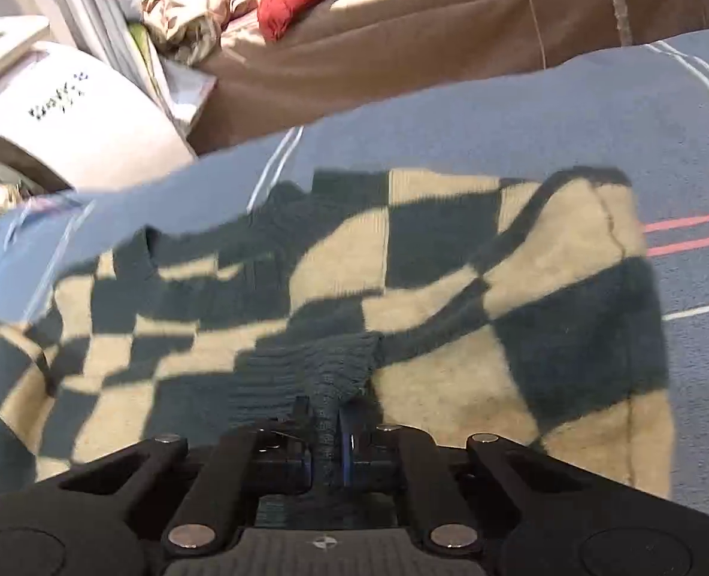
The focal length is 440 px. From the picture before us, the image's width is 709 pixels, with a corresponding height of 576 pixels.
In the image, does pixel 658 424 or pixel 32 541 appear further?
pixel 658 424

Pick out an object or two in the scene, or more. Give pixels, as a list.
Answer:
- ribbed dark cuff (318, 379)

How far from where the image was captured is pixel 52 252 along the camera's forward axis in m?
0.450

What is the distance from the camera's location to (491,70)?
82.3 cm

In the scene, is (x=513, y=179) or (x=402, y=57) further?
(x=402, y=57)

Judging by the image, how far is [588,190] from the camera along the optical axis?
14.1cm

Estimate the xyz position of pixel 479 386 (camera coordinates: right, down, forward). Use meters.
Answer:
(0.035, 0.027, 0.120)

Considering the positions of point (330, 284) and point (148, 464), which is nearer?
point (148, 464)

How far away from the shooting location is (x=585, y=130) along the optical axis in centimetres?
21.4

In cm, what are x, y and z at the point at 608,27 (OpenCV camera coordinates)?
(51.2, -51.6, 67.0)

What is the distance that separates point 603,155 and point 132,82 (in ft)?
3.496

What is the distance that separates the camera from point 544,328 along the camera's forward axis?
0.127m

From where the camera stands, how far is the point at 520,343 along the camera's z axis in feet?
0.416

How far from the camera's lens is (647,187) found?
0.567 feet

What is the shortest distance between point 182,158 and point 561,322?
3.438 feet

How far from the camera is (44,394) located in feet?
0.730

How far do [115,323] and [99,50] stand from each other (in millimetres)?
957

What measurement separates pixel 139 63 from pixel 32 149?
14.54 inches
